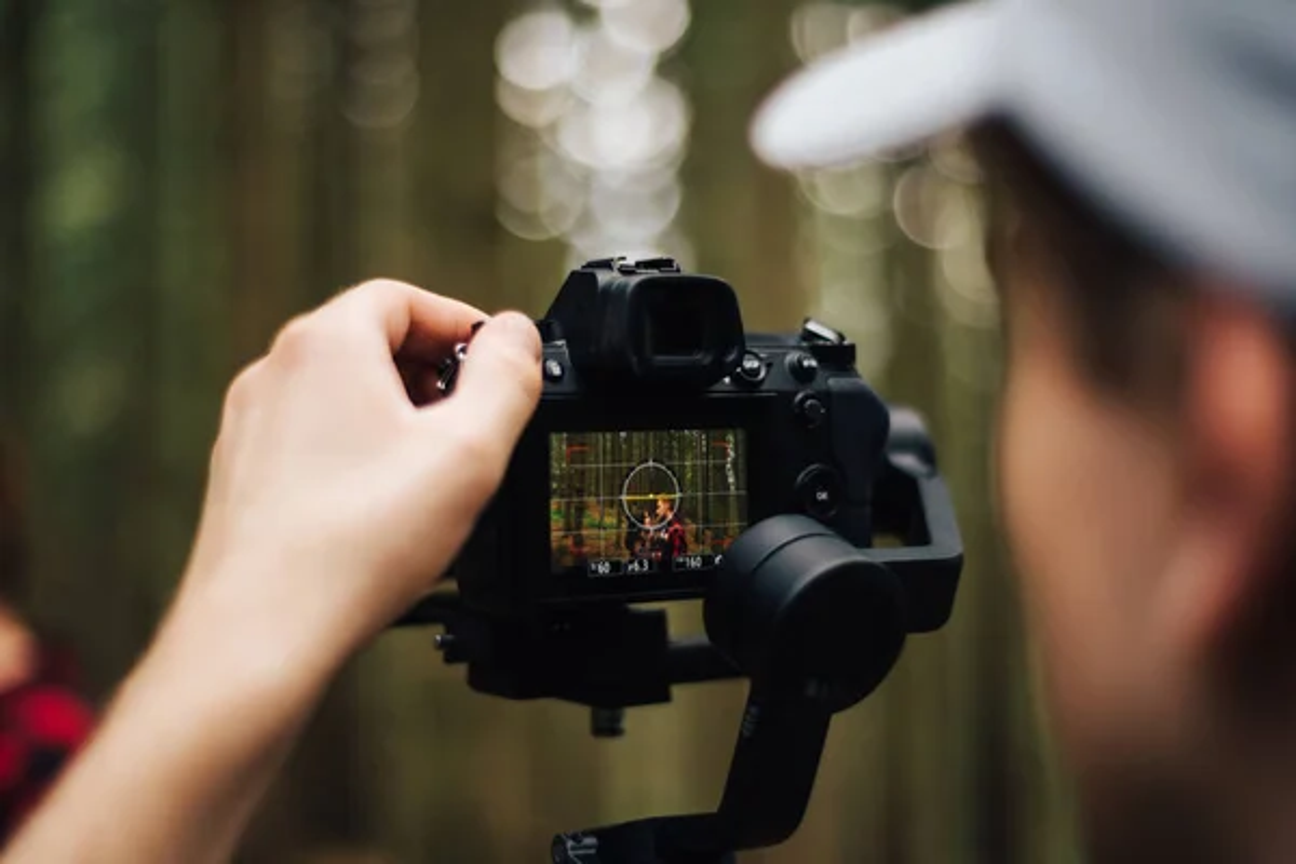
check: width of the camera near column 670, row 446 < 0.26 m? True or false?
True
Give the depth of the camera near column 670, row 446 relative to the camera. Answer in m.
0.681
